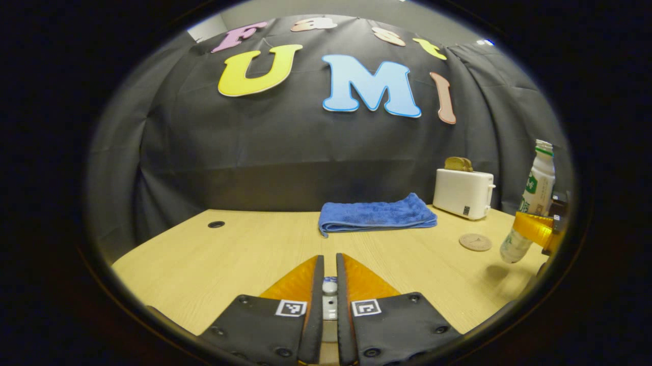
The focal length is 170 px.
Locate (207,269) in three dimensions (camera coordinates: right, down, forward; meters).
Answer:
(-0.230, 0.180, 0.207)

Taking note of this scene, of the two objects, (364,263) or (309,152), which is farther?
(309,152)

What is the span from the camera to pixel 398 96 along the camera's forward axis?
47.0cm

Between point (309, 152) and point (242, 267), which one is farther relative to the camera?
point (309, 152)

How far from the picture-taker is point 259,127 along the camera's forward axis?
18.07 inches

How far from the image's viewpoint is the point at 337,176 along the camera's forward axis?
51.8cm

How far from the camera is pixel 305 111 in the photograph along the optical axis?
1.520 feet

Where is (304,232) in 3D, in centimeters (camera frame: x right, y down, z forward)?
(-6.0, 13.5, 41.0)

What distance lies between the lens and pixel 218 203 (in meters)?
0.53

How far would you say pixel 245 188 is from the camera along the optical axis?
20.14 inches

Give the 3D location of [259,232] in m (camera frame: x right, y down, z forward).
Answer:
(-0.183, 0.140, 0.398)

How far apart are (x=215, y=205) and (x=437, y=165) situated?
90.1 centimetres

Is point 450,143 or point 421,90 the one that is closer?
point 421,90

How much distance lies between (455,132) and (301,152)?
67.7 cm

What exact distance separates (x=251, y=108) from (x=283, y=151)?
0.701 feet

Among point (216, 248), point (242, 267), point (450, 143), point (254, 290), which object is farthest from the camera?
point (450, 143)

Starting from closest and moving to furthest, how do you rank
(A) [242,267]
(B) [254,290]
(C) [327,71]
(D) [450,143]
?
(B) [254,290] → (A) [242,267] → (C) [327,71] → (D) [450,143]

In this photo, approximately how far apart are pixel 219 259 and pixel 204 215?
1.127ft

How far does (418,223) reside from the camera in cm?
39.5

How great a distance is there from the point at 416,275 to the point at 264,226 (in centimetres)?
40.6

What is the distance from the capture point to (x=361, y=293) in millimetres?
63

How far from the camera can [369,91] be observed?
46.0 cm

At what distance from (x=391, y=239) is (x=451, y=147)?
53.9 cm
